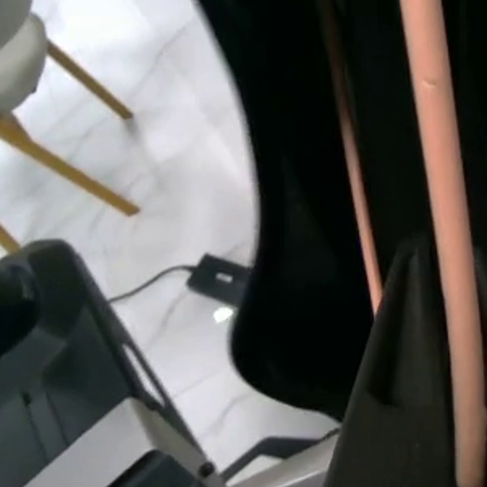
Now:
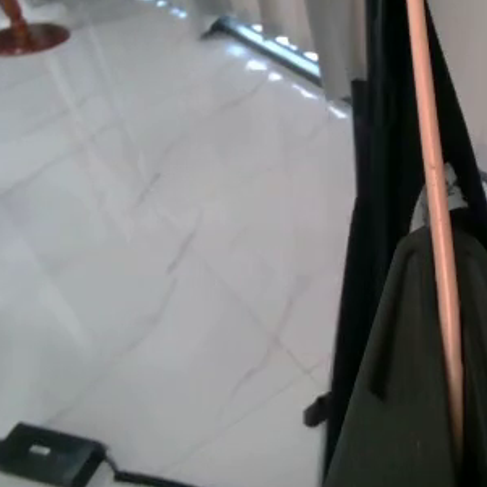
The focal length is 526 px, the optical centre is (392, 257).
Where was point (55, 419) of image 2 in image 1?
[232, 252]
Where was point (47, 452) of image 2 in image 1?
[230, 279]
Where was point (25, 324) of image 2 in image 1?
[200, 167]
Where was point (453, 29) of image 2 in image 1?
out of view
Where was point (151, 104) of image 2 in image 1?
out of view
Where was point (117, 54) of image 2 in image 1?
out of view
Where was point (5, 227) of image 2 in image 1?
[174, 75]
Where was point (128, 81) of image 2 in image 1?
out of view
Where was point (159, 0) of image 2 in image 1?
out of view
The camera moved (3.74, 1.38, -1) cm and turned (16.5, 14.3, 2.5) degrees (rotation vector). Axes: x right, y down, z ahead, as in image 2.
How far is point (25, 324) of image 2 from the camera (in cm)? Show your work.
In image 1: (200, 167)
Lens distortion: small
Without the rotation = (200, 167) rotated by (-16.5, -14.3, -2.5) degrees = (33, 331)
Disparity in x = 33 - 25 = 8 px, too small to triangulate
Estimated depth ~ 140.0 cm
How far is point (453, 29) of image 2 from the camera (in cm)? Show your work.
In image 1: out of view, so can't triangulate
Estimated depth ~ 164.3 cm
